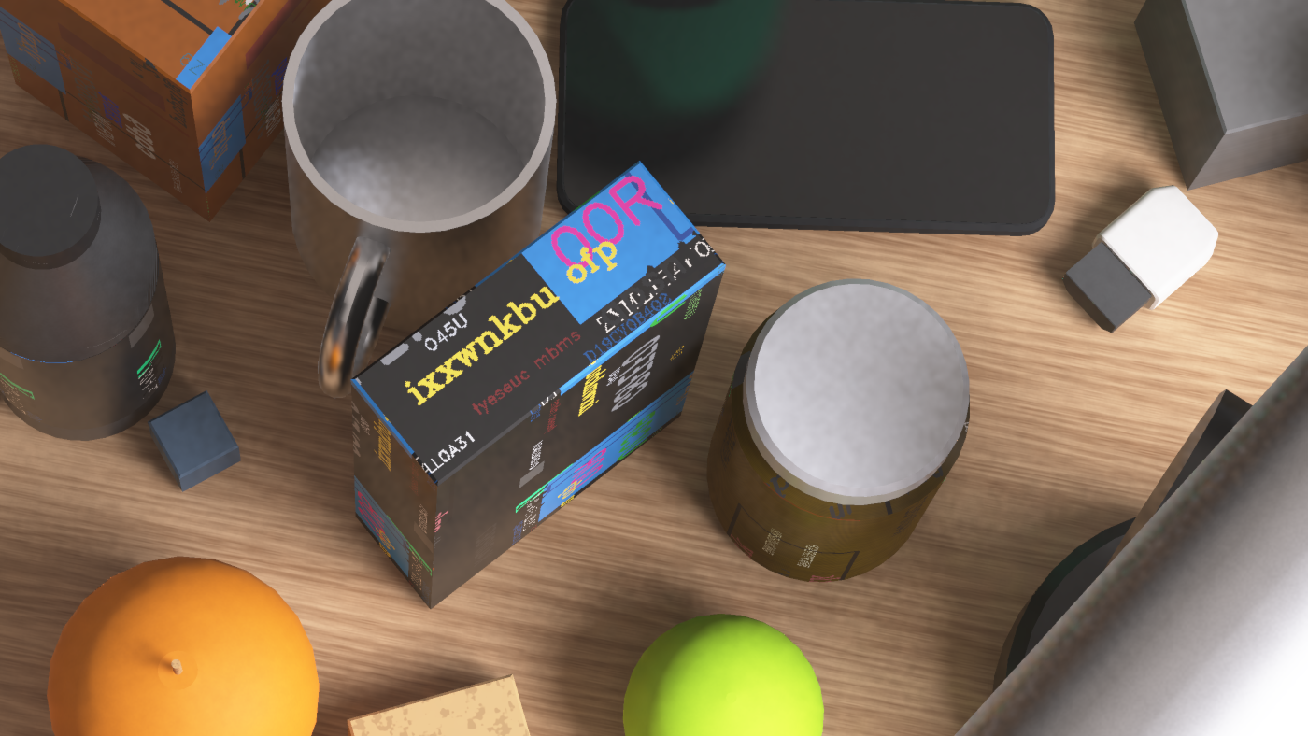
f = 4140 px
Find the distance between the mug seen at (411, 153) and the camera. Tell me briefly. -> It's 1.23 m away.
Camera-to-jar seen at (838, 430) range? Tell me briefly. -> 1.10 m.
Camera distance of the plug seen at (1142, 257)? Tell me briefly. -> 1.22 m from the camera.
I'd like the distance from the camera to the bottle seen at (78, 297). Tell me briefly. -> The depth is 1.09 m.
What's the distance from my viewpoint to the spot at pixel (766, 387)? Tell me briefly. -> Maybe 1.11 m.
Tell me how far it is between the spot at pixel (850, 583) and the mug seen at (411, 153). Tell me briefly. -> My estimate is 0.18 m.
